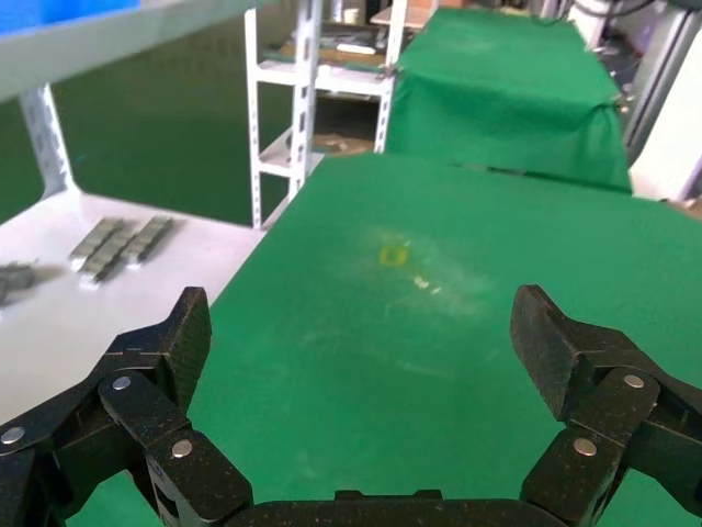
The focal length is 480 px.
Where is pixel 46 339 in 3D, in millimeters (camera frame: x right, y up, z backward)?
(-387, -97, -582)

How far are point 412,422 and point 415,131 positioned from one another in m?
1.27

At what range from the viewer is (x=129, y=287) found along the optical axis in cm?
68.0

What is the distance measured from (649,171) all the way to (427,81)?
1313 millimetres

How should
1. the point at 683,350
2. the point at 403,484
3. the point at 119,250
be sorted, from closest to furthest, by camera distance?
the point at 403,484
the point at 683,350
the point at 119,250

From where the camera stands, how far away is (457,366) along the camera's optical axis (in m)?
0.47

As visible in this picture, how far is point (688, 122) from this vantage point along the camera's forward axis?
79.47 inches

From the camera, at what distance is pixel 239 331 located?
469 mm

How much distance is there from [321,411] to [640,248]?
520 millimetres

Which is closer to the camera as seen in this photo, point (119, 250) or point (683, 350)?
point (683, 350)

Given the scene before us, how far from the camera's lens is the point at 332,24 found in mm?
2226

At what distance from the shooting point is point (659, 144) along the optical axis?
210.6 centimetres

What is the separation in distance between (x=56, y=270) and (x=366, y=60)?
140.8 centimetres

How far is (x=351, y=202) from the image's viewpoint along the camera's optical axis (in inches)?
27.14

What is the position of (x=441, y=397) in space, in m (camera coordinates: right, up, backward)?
(0.081, -0.122, -0.434)

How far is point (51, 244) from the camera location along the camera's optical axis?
29.30 inches

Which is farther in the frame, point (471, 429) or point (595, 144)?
point (595, 144)

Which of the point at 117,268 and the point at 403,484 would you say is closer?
the point at 403,484

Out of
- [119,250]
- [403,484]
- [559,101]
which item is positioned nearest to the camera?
[403,484]

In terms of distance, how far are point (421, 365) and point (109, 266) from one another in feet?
1.64

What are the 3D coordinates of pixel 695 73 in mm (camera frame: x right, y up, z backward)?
(1335, 739, -1919)

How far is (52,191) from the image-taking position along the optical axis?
874mm

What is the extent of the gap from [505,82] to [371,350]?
4.169 feet
